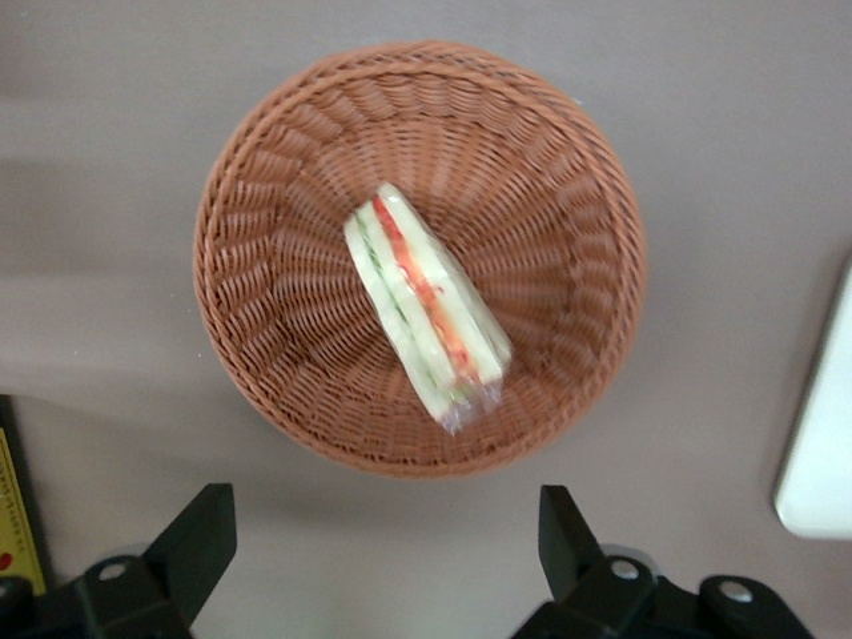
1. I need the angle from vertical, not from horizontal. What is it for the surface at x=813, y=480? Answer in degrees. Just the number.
89
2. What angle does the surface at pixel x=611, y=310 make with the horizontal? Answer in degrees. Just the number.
68
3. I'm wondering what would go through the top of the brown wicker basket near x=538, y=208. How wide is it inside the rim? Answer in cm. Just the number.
27
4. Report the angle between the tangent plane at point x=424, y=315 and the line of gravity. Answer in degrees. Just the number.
49
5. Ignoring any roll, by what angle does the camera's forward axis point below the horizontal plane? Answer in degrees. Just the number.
69
